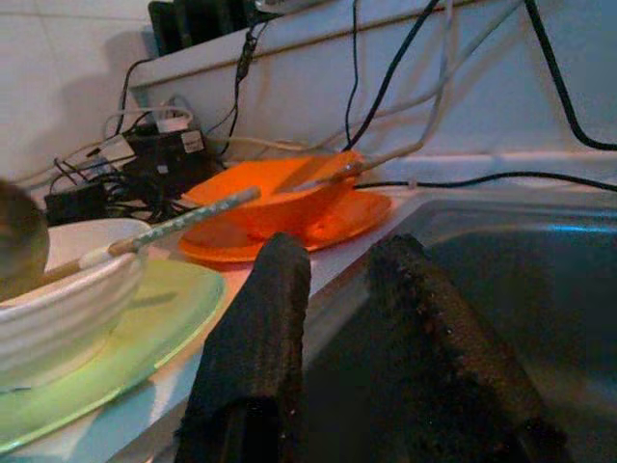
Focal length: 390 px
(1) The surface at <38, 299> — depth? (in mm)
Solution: The camera is 183 mm from the surface at <38, 299>.
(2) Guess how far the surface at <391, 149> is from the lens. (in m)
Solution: It's 0.497 m away.
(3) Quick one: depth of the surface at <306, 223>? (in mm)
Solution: 376 mm.
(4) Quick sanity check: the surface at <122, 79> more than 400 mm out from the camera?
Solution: yep
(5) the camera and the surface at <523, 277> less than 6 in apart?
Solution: nope
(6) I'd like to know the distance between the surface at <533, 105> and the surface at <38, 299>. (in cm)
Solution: I get 44.0 cm.
